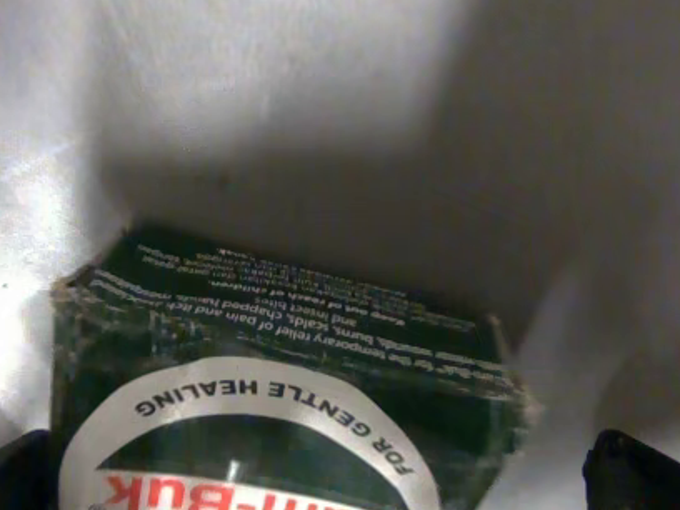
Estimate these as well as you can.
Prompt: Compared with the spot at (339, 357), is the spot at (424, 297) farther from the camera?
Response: Yes

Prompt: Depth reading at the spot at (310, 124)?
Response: 8 centimeters

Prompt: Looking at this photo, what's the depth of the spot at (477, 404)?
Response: 7 centimeters

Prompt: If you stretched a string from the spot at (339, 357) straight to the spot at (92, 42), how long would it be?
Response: 6 centimeters

